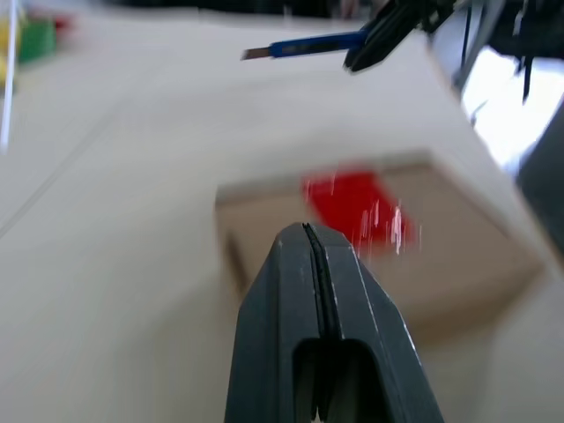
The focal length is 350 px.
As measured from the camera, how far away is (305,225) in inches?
3.43

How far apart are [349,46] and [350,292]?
271 mm

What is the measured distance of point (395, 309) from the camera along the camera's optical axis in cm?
6.4

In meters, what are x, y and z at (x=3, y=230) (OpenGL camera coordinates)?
(-0.221, -0.015, -0.271)

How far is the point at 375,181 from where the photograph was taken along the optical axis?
0.225 metres

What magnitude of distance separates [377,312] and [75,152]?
38.6 cm

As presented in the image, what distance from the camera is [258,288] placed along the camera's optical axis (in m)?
0.068

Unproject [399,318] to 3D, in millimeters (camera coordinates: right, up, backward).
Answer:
(21, -19, -62)

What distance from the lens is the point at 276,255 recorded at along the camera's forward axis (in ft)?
0.241

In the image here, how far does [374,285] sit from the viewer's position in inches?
2.67

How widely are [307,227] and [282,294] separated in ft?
0.087

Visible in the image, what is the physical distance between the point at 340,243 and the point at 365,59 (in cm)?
25.2

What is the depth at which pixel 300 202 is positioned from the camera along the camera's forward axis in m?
0.209

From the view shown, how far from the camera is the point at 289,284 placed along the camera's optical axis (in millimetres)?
65

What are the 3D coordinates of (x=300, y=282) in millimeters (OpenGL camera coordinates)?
(4, -13, -66)

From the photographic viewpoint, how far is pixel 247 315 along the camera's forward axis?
2.52 inches
